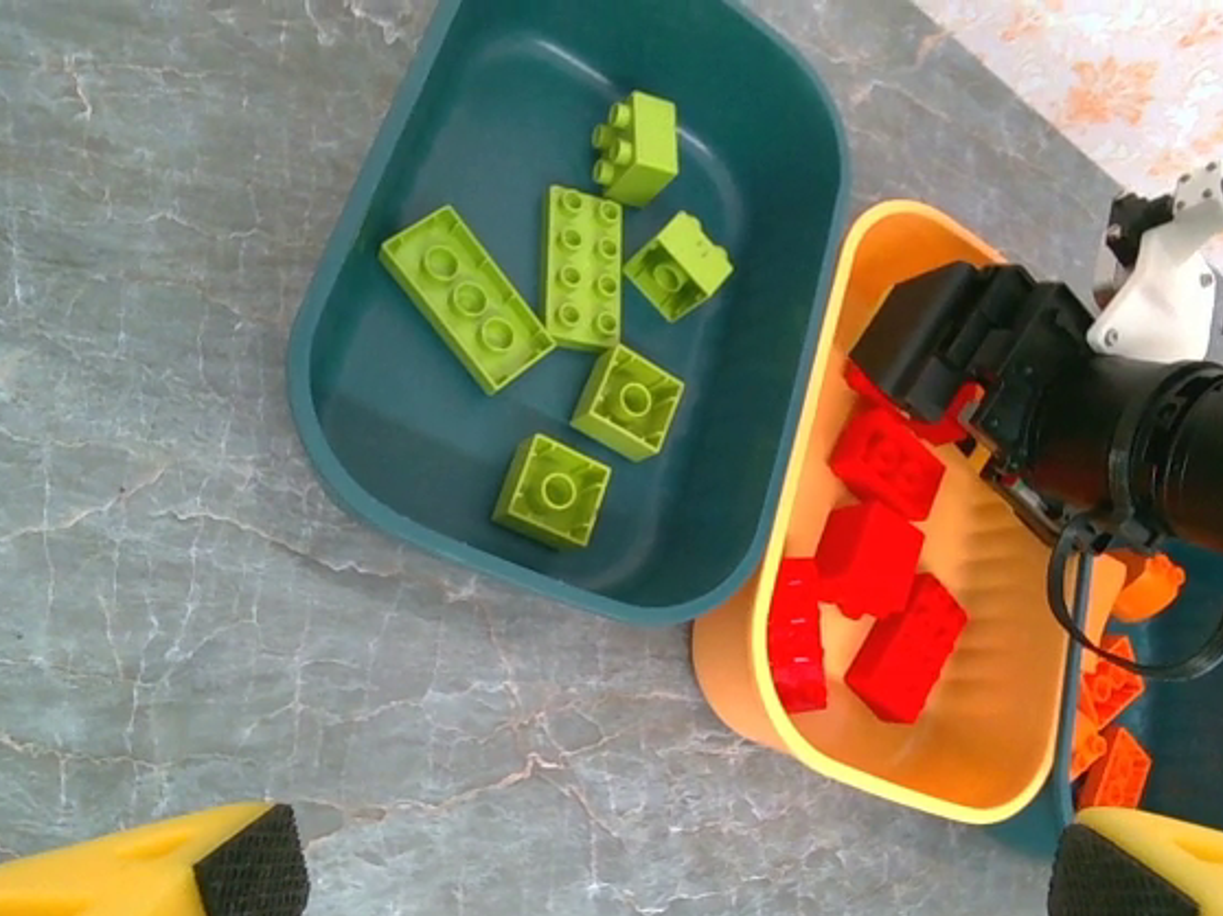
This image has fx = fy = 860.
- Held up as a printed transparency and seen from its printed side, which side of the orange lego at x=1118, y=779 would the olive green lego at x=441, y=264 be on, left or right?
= left
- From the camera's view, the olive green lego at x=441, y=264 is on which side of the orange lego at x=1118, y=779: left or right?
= left
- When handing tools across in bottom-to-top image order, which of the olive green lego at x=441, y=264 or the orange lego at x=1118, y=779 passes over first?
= the orange lego
